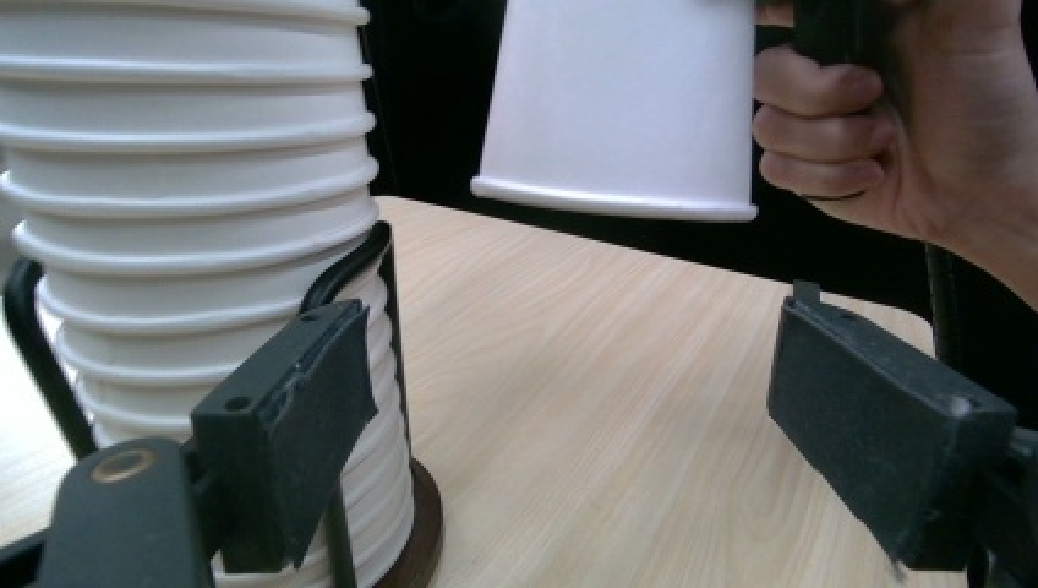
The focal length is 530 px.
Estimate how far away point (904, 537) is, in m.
0.069
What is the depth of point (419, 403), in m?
0.298
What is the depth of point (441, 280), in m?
0.455
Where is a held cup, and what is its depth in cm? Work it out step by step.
Location: (618, 99)
Opposite edges: (490, 111), (750, 111)
Apparent span = 750 - 490 = 260 px
Physical span ≈ 7.0 cm
Depth = focal length * physical span / apparent span = 530 * 7.0 / 260 = 14.3 cm
